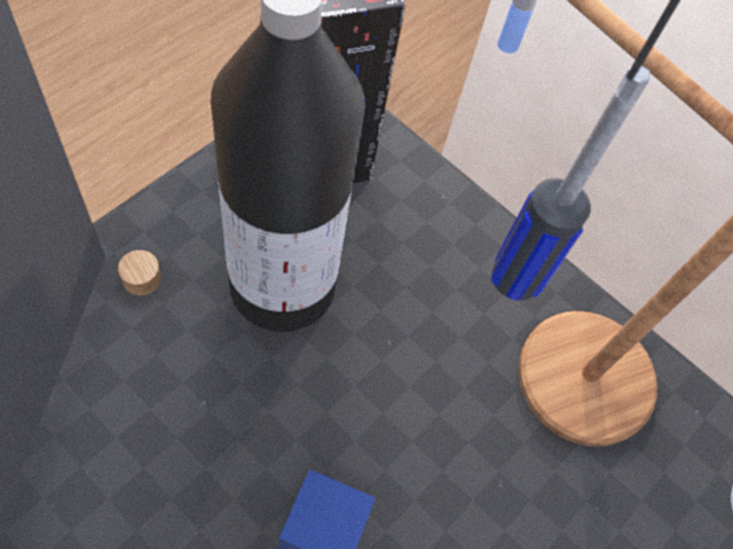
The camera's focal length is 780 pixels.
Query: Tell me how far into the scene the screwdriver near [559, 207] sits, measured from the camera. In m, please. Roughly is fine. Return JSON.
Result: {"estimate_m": 0.30}
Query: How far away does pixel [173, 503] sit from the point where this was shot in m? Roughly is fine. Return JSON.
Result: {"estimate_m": 0.56}
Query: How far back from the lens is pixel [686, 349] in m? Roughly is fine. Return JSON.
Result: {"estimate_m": 1.16}
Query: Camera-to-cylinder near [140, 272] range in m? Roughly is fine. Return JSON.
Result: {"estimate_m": 0.62}
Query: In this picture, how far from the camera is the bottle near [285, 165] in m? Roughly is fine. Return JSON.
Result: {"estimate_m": 0.43}
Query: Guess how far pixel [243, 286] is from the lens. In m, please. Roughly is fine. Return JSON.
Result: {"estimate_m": 0.58}
